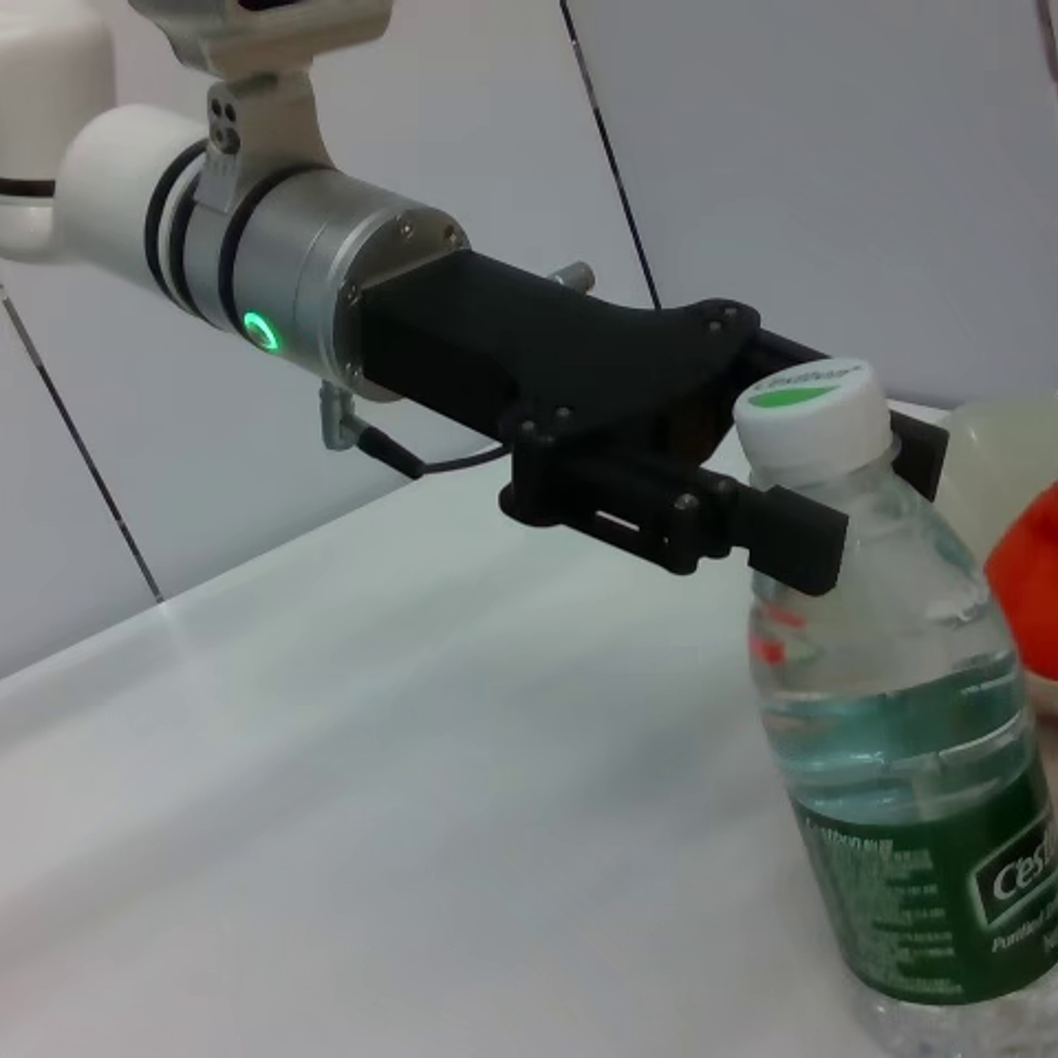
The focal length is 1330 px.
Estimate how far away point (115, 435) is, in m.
0.852
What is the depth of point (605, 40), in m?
0.860
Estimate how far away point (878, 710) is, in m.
0.298
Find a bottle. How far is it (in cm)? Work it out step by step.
Position in the image: (898, 717)
Opposite edges: (775, 751), (1023, 689)
Size in the image = √((1023 - 775)² + (751 - 689)²) = 256 px
Actual size ≈ 5.7 cm
Depth = focal length · actual size / size in the image = 1330 · 5.7 / 256 = 29.6 cm
